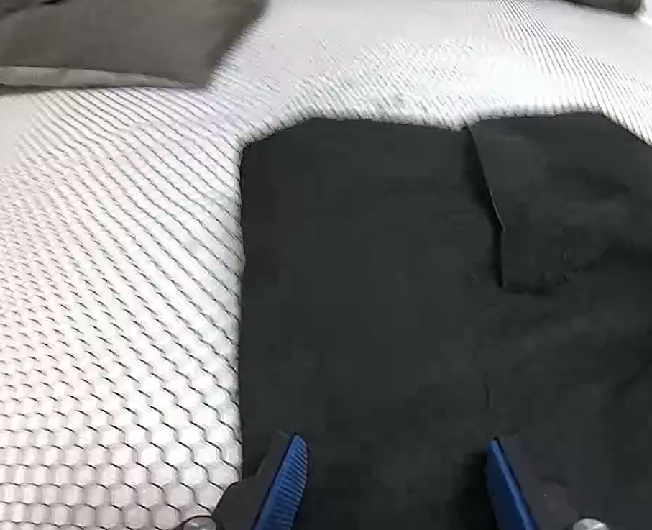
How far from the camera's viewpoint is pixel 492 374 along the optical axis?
0.130 metres

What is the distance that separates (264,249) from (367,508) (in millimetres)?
105

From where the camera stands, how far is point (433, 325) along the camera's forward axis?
145mm

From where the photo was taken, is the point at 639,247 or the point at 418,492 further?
the point at 639,247

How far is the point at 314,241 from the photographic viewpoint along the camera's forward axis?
17.3cm

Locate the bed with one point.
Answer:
[47, 310]

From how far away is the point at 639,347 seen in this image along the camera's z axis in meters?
0.129

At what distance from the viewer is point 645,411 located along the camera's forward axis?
0.118m

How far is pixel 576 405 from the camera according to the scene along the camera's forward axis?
0.396 ft

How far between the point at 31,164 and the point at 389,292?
0.261 metres

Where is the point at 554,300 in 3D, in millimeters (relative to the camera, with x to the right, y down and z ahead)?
(82, 11, 145)

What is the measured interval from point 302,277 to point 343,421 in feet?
0.186

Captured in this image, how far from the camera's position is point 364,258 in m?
0.167

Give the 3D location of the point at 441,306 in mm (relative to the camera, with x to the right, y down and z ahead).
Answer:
(40, 14, 150)

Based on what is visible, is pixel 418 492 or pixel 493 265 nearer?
pixel 418 492

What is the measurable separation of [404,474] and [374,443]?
0.013 metres

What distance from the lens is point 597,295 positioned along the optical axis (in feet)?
0.473
